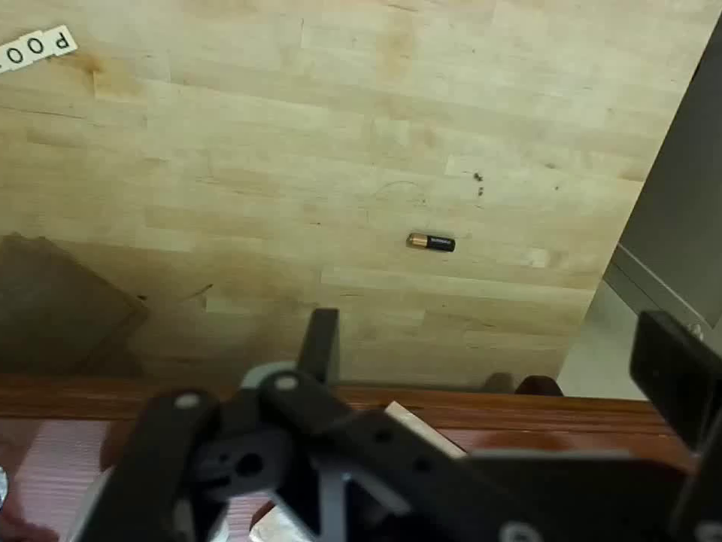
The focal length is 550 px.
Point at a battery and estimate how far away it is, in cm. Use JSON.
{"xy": [431, 241], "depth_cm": 59.0}
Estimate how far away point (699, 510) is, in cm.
7.3
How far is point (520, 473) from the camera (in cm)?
9.1
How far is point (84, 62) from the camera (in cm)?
45.3
